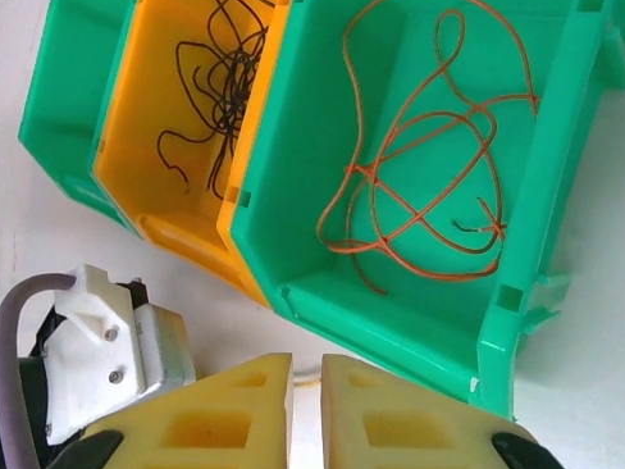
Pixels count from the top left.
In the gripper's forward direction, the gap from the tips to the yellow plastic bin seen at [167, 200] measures 8.7 inches.
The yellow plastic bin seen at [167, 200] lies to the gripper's left.
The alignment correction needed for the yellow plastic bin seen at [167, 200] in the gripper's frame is 3.5 inches to the left and 3.0 inches down.
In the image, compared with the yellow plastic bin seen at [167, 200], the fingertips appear lower.
